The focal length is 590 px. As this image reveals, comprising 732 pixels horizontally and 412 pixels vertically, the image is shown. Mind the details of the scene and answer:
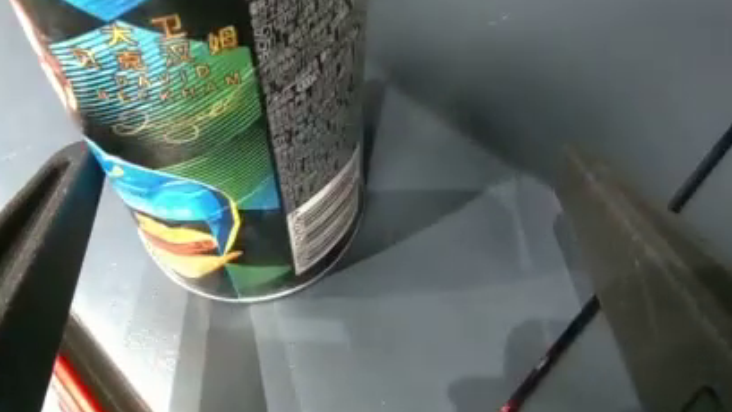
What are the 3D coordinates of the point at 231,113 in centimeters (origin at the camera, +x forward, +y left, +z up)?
(9.1, 2.1, 1.5)

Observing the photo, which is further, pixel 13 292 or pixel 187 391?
pixel 187 391

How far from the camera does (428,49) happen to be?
217 millimetres

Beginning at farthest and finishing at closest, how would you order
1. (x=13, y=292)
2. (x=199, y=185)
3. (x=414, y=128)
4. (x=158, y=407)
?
1. (x=414, y=128)
2. (x=158, y=407)
3. (x=199, y=185)
4. (x=13, y=292)

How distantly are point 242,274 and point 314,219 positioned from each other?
0.080ft

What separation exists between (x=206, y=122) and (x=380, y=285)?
9.2cm

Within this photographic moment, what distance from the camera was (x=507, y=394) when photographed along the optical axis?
157 mm

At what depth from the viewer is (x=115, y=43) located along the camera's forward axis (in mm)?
74

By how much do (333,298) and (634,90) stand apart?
0.126m

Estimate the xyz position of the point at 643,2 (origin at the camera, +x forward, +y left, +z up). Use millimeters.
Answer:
(229, -103, 77)

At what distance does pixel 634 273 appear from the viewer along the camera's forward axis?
0.099 m

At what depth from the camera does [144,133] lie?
9.1 centimetres

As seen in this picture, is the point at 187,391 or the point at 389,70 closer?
the point at 187,391

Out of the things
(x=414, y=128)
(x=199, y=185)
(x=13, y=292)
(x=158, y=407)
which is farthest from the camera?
(x=414, y=128)

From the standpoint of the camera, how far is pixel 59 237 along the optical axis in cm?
9.2

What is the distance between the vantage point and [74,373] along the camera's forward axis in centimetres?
15.3

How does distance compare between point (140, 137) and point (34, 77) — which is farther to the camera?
point (34, 77)

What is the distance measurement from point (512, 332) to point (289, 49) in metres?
0.110

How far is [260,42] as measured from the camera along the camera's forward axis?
82 mm

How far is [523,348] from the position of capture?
0.163 metres

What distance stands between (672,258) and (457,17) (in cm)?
15.5

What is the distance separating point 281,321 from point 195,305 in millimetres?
26

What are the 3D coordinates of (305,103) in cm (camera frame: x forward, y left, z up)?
(10.1, 1.1, 1.8)
